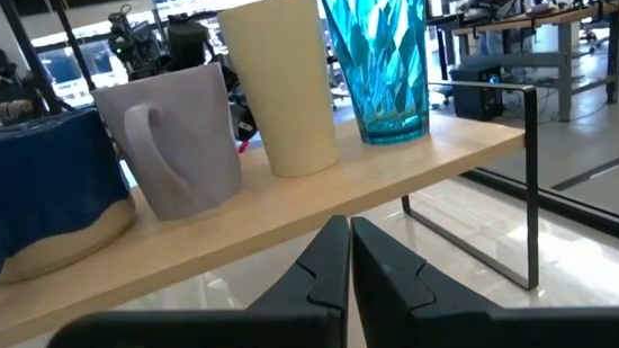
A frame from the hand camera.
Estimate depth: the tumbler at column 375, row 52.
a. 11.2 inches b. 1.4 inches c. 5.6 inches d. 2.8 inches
a
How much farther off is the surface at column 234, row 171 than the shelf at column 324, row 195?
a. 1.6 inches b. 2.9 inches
a
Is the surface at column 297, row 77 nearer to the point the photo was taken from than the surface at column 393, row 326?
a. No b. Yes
a
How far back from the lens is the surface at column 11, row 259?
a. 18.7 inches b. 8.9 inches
b
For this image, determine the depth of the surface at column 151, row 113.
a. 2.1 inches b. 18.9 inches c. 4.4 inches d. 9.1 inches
d
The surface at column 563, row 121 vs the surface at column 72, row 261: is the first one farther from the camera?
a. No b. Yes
b
